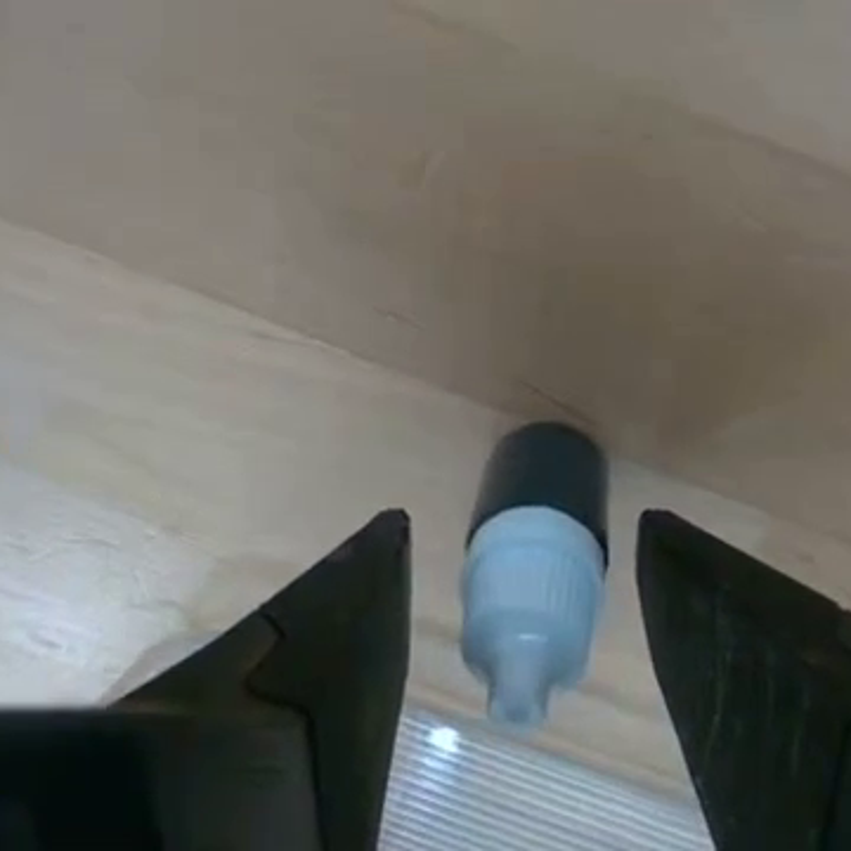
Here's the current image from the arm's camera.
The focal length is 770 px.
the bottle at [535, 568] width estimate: 1.6 cm
